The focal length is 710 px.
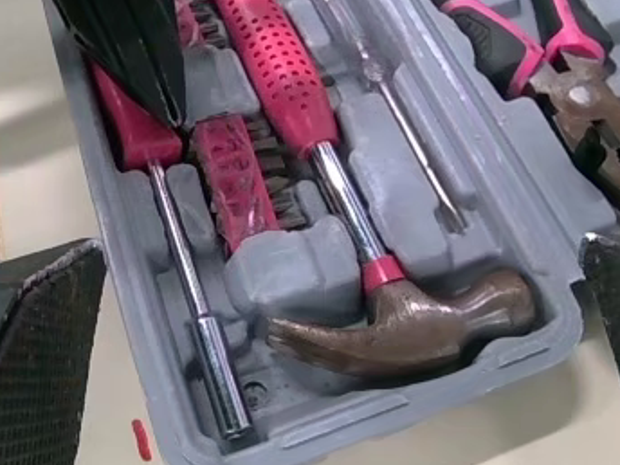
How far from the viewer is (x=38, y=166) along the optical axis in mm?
243

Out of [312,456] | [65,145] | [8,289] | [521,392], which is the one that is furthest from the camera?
[65,145]

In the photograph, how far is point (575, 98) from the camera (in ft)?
0.772

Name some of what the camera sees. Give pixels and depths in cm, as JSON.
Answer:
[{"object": "hammer", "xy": [401, 330], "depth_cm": 19.6}]

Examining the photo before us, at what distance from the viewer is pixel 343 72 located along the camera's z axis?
250 millimetres

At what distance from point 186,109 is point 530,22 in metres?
0.133

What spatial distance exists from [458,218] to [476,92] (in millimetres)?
48

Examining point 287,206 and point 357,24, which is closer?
point 287,206

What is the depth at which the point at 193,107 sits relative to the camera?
0.231 metres

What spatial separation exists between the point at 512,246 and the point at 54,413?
6.24 inches

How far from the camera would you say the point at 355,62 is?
249 millimetres

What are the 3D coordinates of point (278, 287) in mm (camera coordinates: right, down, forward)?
(-9, 16, 202)

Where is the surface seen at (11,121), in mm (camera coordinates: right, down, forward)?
(-109, -40, 252)

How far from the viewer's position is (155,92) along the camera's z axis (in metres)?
0.218

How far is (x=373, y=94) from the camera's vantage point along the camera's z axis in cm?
23.8

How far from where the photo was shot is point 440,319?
200 mm

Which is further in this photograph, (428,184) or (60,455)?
(428,184)

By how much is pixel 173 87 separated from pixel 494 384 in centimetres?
12.9
